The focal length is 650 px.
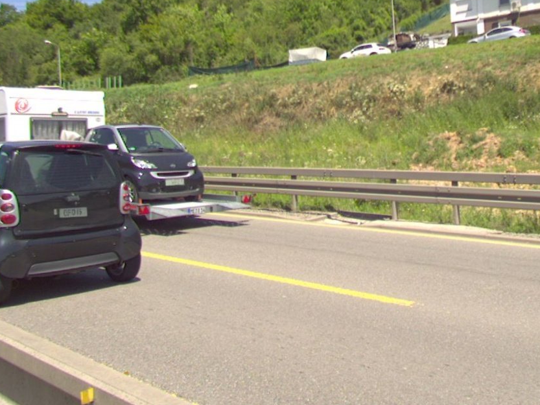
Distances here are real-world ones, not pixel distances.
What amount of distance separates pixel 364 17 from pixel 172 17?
75.0ft

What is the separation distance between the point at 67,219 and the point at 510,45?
3527 cm

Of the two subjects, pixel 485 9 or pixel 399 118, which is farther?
pixel 485 9

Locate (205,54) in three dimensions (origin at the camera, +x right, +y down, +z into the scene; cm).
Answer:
(-736, -1663, 7462)

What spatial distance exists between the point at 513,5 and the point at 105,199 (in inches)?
2158

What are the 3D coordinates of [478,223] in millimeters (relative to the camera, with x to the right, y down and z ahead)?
(3721, 383, 11293)

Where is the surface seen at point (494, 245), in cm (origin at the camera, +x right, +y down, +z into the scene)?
(317, 60, 890)

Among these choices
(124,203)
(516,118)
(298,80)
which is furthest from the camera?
(298,80)

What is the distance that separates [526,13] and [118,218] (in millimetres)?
54742

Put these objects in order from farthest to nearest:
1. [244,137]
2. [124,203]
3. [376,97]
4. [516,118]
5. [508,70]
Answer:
[244,137] → [376,97] → [508,70] → [516,118] → [124,203]

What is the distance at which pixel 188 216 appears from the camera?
6.23 meters

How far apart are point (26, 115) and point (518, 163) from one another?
1328cm

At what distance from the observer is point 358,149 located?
27.5 metres

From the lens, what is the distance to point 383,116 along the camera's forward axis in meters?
33.7

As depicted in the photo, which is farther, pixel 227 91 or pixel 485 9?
pixel 485 9

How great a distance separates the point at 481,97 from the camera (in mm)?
30809

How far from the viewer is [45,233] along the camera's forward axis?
7362 mm

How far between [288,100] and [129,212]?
3411 centimetres

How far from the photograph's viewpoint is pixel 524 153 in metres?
19.0

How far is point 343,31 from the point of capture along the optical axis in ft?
221

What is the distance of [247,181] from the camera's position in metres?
14.2

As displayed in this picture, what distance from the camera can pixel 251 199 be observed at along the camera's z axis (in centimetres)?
1191
